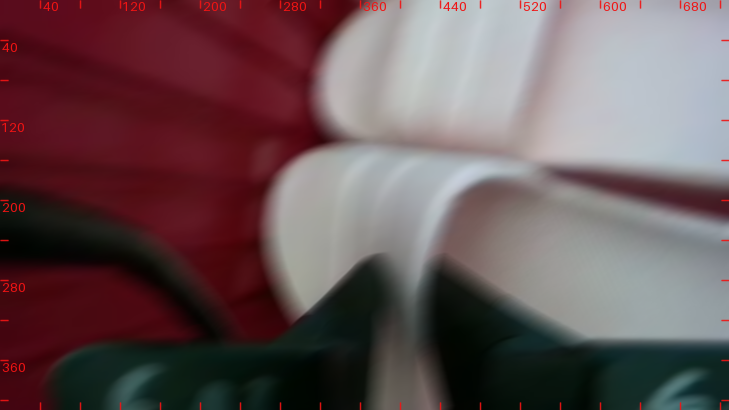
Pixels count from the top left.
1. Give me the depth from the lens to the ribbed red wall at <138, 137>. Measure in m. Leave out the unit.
0.135
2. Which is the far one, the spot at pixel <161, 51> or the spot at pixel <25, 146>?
spot at pixel <161, 51>
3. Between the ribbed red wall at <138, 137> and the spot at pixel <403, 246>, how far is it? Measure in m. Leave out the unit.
0.108
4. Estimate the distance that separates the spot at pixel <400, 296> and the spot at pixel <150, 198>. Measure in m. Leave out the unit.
0.109
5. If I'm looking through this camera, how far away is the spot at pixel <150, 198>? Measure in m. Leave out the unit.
0.144
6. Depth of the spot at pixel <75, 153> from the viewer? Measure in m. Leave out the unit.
0.119
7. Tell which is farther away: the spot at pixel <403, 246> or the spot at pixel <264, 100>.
spot at pixel <264, 100>
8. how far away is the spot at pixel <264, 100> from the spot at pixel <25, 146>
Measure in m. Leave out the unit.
0.102
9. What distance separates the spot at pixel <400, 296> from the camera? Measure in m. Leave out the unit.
0.095
